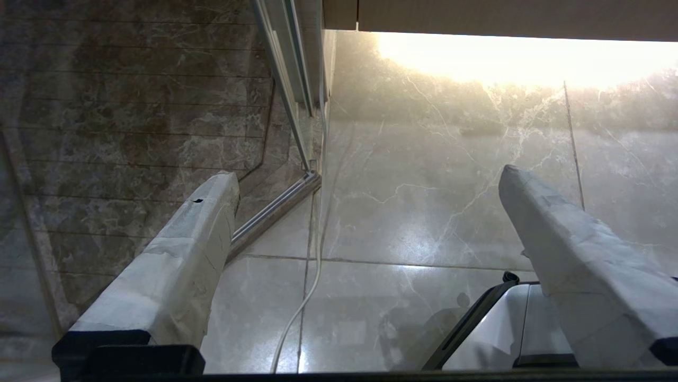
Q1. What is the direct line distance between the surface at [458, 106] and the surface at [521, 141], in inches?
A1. 5.9in

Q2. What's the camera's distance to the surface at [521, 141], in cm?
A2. 72.0cm

